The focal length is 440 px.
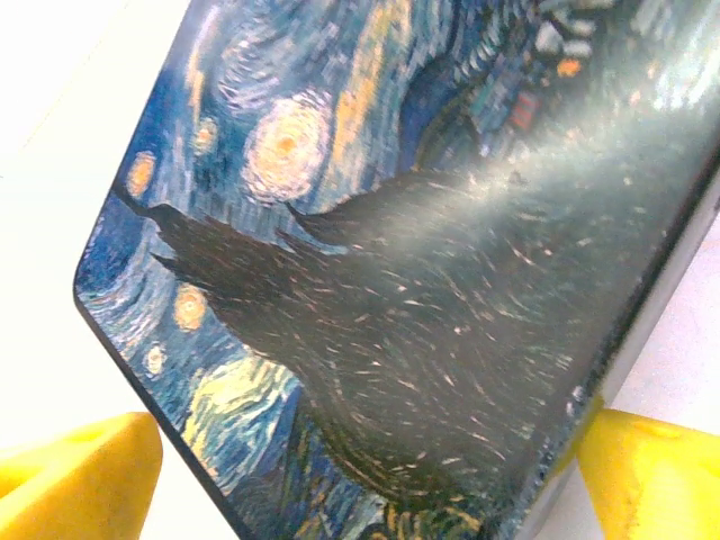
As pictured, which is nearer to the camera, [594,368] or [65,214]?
[594,368]

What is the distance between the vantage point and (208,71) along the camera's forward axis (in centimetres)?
15.1

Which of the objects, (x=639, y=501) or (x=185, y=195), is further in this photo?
(x=185, y=195)

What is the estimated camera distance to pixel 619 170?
75mm

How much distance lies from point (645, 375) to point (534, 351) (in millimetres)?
84

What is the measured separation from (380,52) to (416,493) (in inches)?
4.01

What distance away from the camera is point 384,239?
0.329ft

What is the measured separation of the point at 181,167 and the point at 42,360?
343mm

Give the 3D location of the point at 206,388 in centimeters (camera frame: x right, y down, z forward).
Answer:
(-4.1, 3.2, 11.8)

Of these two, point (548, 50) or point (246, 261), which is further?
point (246, 261)

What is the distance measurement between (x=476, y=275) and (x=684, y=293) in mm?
91

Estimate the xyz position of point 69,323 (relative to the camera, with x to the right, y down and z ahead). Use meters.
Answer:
(-0.245, 0.046, 0.369)

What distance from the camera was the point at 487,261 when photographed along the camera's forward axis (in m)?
0.09

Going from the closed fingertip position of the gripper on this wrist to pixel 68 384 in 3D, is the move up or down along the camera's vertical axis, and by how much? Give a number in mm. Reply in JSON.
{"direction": "down", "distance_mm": 57}

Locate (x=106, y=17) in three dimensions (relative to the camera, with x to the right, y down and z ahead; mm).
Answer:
(-265, -263, 457)

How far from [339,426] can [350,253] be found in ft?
0.13

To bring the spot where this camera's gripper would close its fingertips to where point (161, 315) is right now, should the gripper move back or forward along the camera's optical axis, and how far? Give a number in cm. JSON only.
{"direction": "forward", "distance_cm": 4.2}

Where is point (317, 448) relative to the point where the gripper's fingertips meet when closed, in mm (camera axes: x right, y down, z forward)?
(-11, 5, 4)

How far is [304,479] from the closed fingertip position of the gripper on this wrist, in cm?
1.9

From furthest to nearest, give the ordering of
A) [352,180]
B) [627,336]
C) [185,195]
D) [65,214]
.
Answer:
[65,214]
[185,195]
[352,180]
[627,336]

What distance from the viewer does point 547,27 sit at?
3.42 inches

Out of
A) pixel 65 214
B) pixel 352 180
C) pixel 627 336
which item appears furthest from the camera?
pixel 65 214

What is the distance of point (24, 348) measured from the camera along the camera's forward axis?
41.2 cm

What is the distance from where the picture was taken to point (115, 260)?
157 millimetres

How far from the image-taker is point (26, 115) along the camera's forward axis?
1.705 ft

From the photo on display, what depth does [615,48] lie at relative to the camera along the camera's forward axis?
0.08 metres

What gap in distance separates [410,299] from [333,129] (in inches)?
2.02
